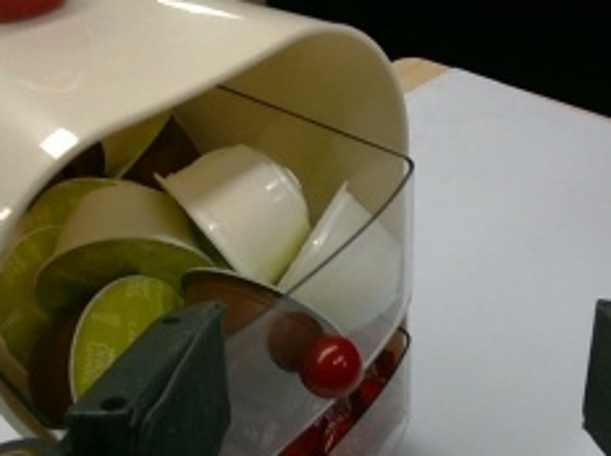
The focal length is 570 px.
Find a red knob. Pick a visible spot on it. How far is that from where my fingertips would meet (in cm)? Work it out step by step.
Where the fingertips would meet: at (413, 334), depth ≈ 11.4 cm
Red knob: at (329, 368), depth ≈ 14.8 cm
Forward = object depth - fingertip depth = 14.8 - 11.4 = 3.4 cm
Right of the fingertips ≈ -1.9 cm
Down from the fingertips ≈ 1.1 cm
Straight-line distance = √(forward² + right² + down²) = √(3.4² + (-1.9)² + 1.1²) = 4.0 cm
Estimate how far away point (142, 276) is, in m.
0.164
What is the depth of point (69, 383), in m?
0.143
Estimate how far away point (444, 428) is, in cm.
29.4
